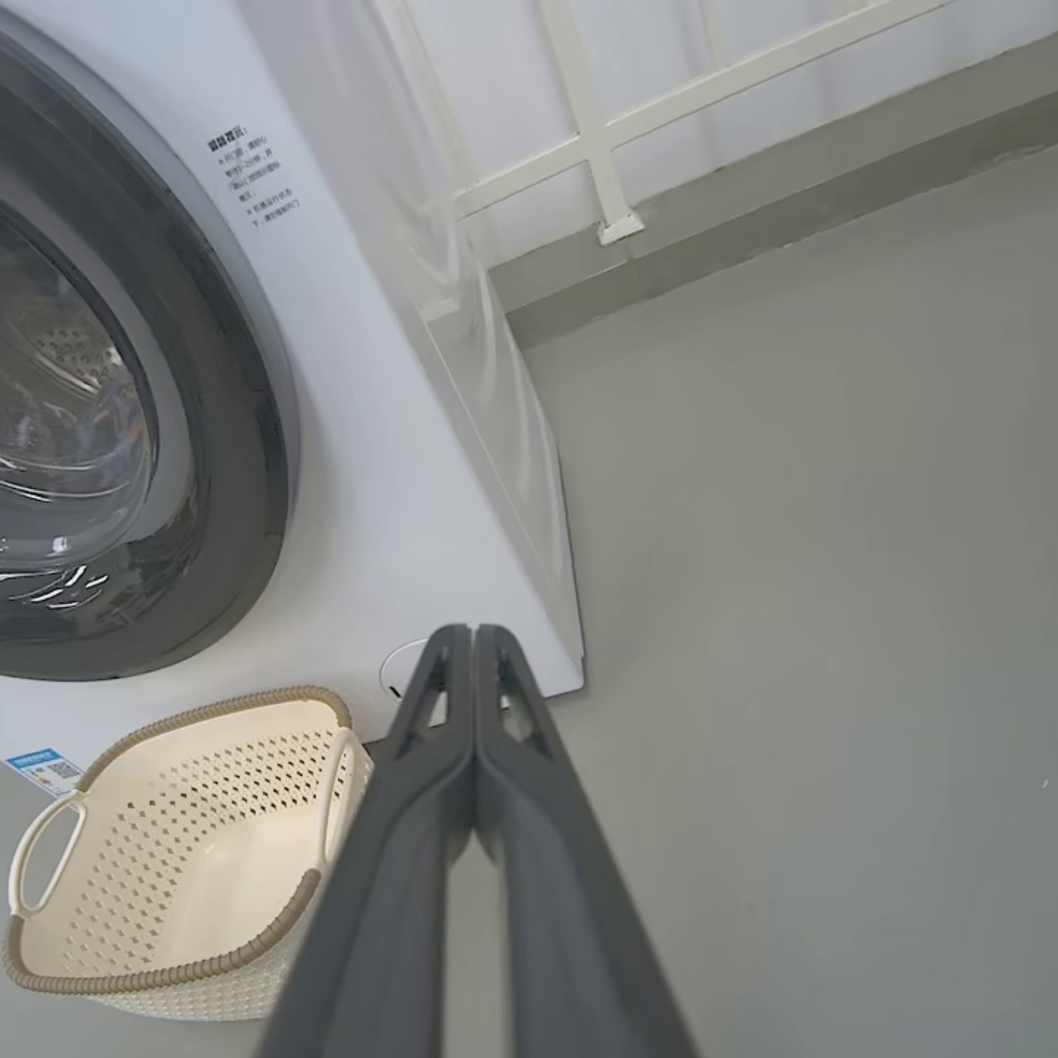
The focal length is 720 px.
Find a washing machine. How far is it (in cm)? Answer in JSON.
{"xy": [11, 318], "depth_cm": 43.8}
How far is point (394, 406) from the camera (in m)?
0.440
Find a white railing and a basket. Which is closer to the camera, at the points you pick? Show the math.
White railing: pixel (604, 130), depth ≈ 103.6 cm
Basket: pixel (160, 930), depth ≈ 61.4 cm
Depths: 61.4 < 103.6
Answer: basket
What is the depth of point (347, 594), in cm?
53.8
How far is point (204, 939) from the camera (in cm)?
60.0
